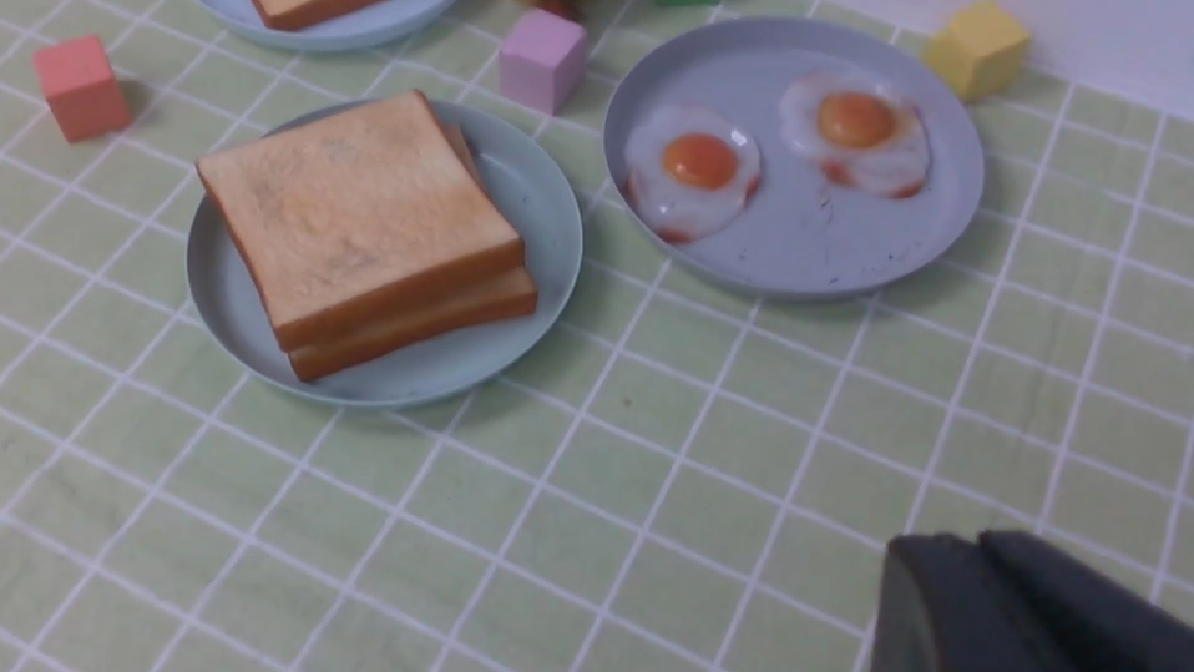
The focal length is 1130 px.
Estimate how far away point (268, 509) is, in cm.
47.6
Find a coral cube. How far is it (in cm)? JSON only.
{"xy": [76, 79], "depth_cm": 57.1}
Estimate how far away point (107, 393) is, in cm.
50.9
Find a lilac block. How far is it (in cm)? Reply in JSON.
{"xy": [542, 54], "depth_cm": 57.9}
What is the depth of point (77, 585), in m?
0.459
